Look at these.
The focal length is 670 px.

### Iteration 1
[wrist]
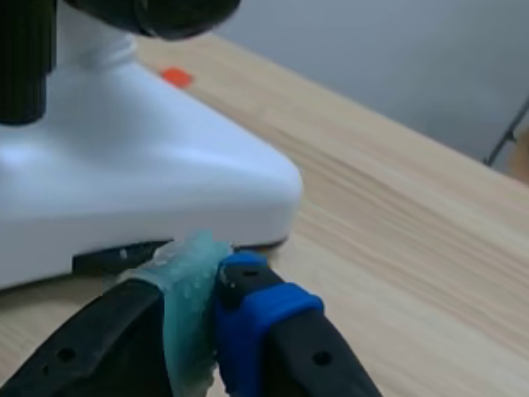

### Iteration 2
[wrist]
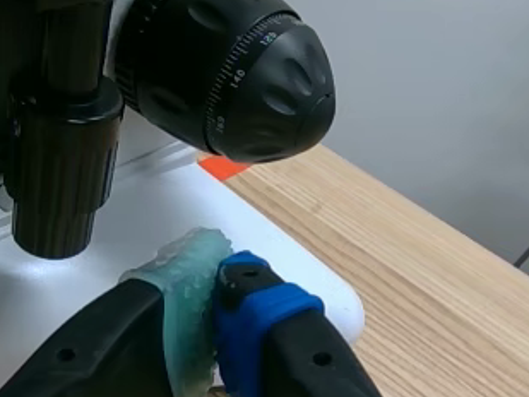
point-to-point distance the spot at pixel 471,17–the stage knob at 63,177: 108.9 centimetres
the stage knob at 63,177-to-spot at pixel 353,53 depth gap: 108.1 centimetres
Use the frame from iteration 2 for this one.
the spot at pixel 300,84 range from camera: 19.9 centimetres
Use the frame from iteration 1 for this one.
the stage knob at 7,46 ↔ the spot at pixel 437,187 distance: 27.6 centimetres
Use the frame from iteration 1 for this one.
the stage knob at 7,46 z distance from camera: 20.2 centimetres
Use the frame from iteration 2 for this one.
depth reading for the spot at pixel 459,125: 123.0 centimetres
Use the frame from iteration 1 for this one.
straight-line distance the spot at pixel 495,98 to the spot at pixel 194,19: 113.9 centimetres
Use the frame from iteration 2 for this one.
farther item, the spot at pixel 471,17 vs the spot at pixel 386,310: the spot at pixel 471,17
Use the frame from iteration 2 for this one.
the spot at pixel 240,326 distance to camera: 10.4 centimetres
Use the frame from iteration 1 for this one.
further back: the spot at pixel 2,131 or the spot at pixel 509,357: the spot at pixel 509,357
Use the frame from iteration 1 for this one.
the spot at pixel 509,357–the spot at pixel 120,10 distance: 22.6 centimetres
